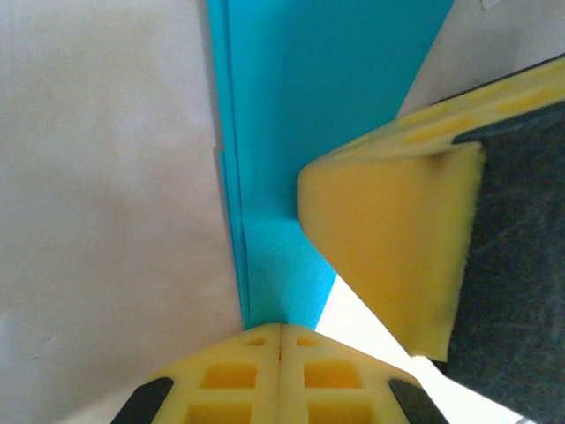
Which of these is closer to the viewer: pixel (537, 410) or pixel (414, 15)?
1: pixel (537, 410)
2: pixel (414, 15)

1

How far does the camera sit from pixel (60, 316)?
1: 4.2 centimetres
2: 2.5 centimetres
3: 6.8 centimetres
4: 1.6 centimetres

3

What distance separates pixel (537, 410) from pixel (308, 113)?
1: 2.3 centimetres
2: 6.1 centimetres
3: 3.8 centimetres
4: 1.4 centimetres

2

What's the depth to pixel (226, 42)?
1: 6.1 centimetres
2: 3.2 centimetres

1

Let me know the depth of pixel (308, 113).
1: 13.7 centimetres
2: 7.2 centimetres

2

What's the range from the camera to pixel (404, 18)?
1: 10.6 centimetres
2: 7.3 centimetres
3: 15.4 centimetres
4: 5.1 centimetres

2

depth of pixel (274, 210)
1: 16.4 centimetres
2: 1.7 centimetres
3: 7.7 centimetres
4: 3.6 centimetres

3

